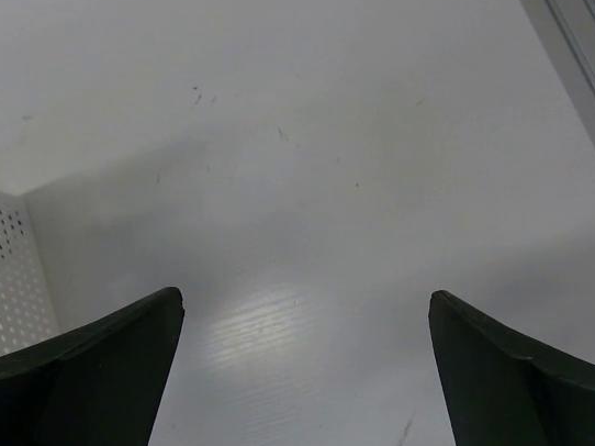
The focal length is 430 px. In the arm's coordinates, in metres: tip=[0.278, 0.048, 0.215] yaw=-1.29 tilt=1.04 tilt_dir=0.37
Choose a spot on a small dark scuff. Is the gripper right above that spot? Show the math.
Small dark scuff: at (402, 439)
Going straight down, the gripper lands at: (353, 309)
Gap right in the picture ≈ 0.036 m
Gap up in the picture ≈ -0.100 m
Picture right, in the arm's axes = (cos(yaw), sin(yaw)) = (cos(-1.29), sin(-1.29)) = (0.277, -0.961)
Picture up, in the arm's axes = (-sin(yaw), cos(yaw)) = (0.961, 0.277)
Move = gap right × picture right + gap up × picture up = 0.036 × (0.277, -0.961) + (-0.100) × (0.961, 0.277) = (-0.086, -0.062) m
New position = tip + move = (0.278, 0.048) + (-0.086, -0.062) = (0.192, -0.014) m
Distance to move = √((-0.086)² + (-0.062)²) = 0.106 m
Lined up (within 0.02 m)? 0.106 ≥ 0.02, so no
